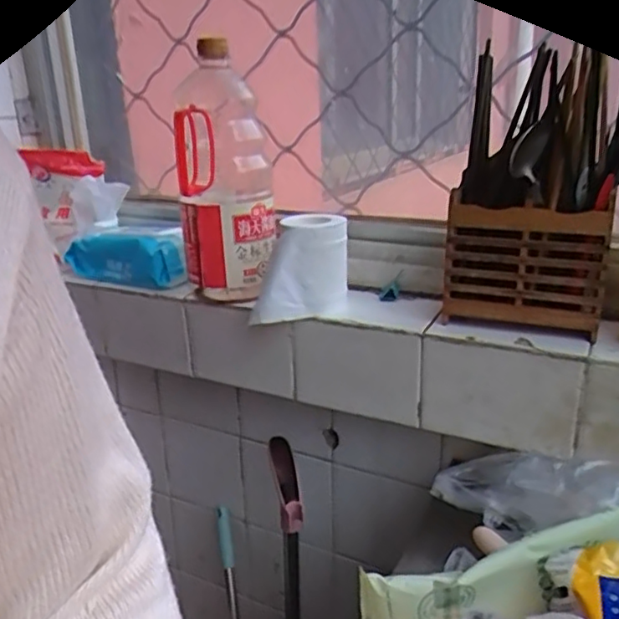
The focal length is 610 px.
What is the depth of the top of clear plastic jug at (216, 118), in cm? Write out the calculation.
Edge pixels: (210, 37), (227, 199)
True size ≈ 18.8 cm
Size in pixels = √((227 - 210)² + (199 - 37)²) = 163 px
Depth = focal length · true size / size in pixels = 610 · 18.8 / 163 = 70.4 cm
